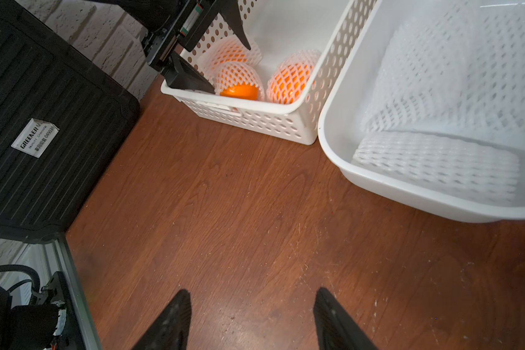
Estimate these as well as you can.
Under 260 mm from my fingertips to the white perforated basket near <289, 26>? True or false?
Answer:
False
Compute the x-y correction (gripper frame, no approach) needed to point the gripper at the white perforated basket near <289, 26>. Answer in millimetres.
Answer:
right 58 / up 151
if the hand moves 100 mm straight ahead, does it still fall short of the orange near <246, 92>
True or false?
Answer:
True
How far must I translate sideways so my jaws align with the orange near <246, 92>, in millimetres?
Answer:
left 12
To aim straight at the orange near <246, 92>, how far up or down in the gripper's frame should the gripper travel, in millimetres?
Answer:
up 64
